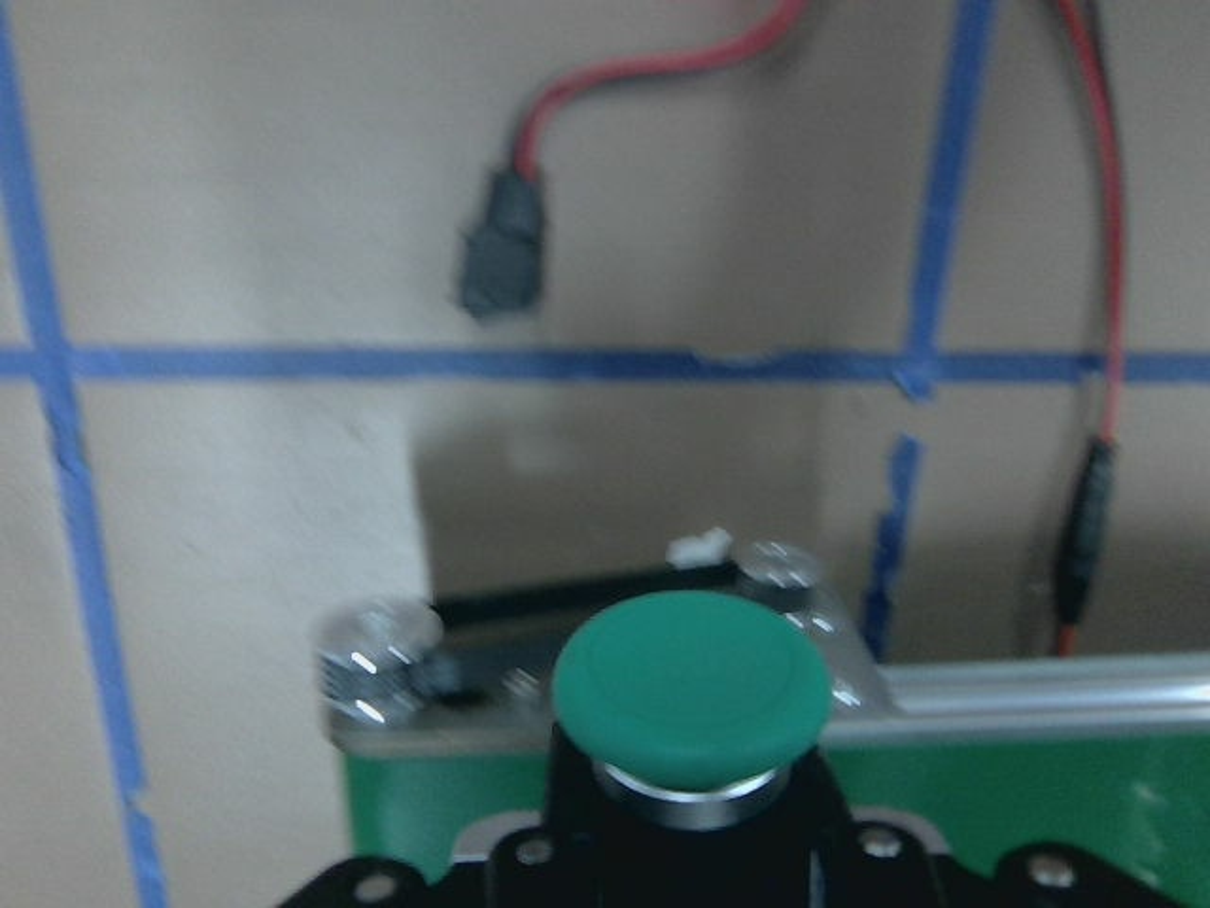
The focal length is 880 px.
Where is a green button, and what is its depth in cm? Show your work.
Location: (694, 691)
Edge pixels: (554, 691), (829, 691)
Span in the image = 829 - 554 = 275 px
Real span ≈ 3.9 cm
Depth = focal length · real span / span in the image = 880 · 3.9 / 275 = 12.5 cm
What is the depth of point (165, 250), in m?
0.23
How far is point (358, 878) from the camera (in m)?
0.10
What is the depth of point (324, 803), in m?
0.30
